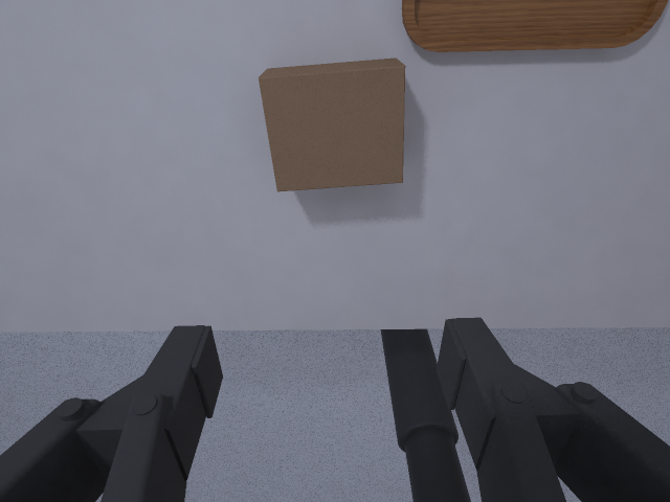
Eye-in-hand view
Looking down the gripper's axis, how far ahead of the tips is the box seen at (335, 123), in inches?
8.8 inches

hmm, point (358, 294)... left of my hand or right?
right

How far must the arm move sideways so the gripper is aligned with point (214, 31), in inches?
3.4 inches to the left

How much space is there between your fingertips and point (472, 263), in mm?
351 millimeters

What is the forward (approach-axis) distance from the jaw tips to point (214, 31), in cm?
27.4 centimeters

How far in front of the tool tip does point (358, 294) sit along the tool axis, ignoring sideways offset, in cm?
27.5 centimeters

